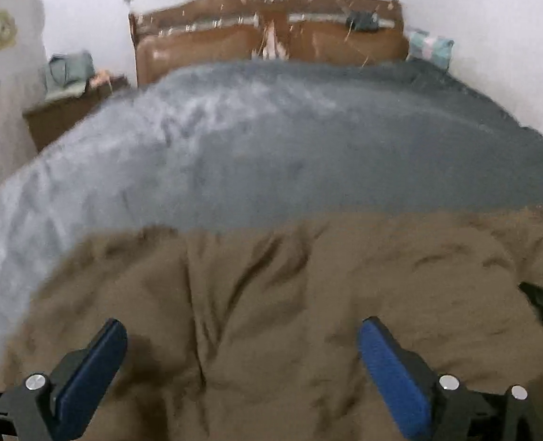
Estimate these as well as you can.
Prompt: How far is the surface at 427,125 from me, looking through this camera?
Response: 70.5 cm

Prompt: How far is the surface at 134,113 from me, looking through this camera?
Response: 86.5 cm

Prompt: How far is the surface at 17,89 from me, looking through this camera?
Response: 120.6 cm

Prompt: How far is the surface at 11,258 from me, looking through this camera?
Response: 27.2 cm

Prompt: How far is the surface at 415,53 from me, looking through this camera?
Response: 144.3 cm

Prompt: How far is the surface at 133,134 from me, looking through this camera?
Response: 67.5 cm

